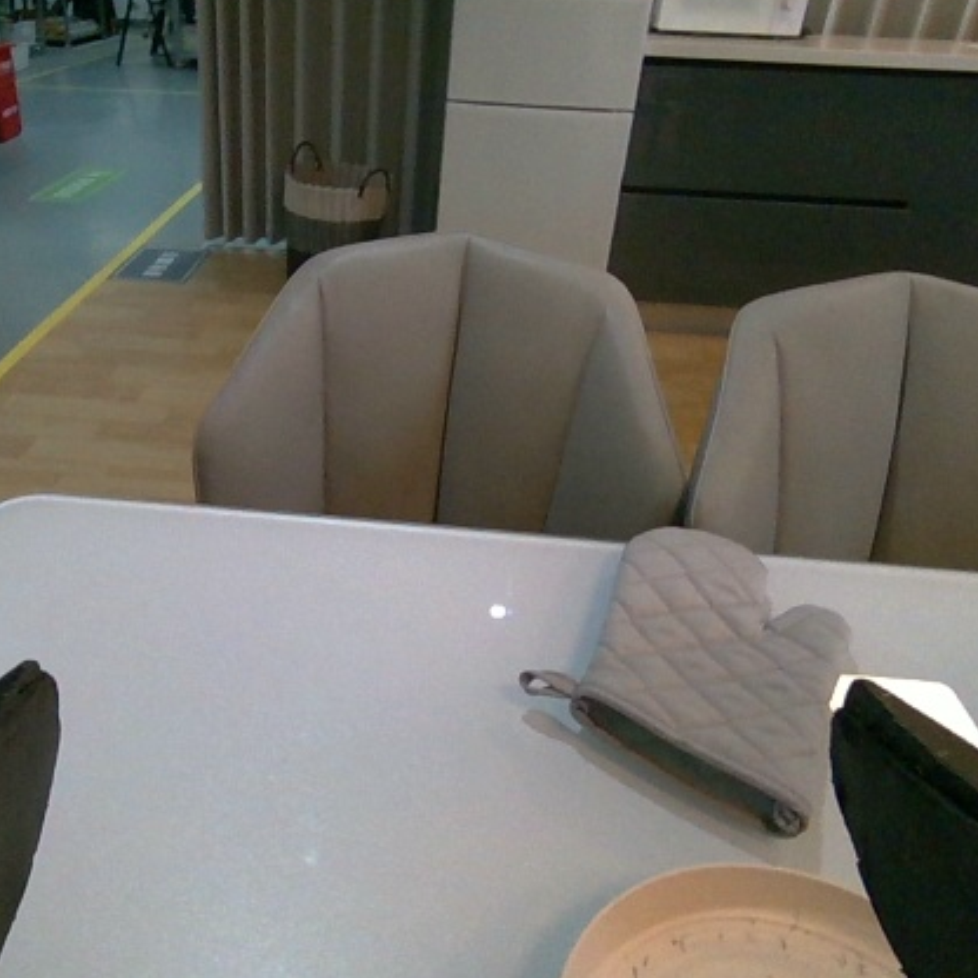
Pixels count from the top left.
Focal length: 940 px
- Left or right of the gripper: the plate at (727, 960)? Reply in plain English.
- Measured against the claw, the plate at (727, 960) lies right.
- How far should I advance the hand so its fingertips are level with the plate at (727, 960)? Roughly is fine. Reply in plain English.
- Along the tool axis, the plate at (727, 960) sits beyond the tool tip by 19 cm.
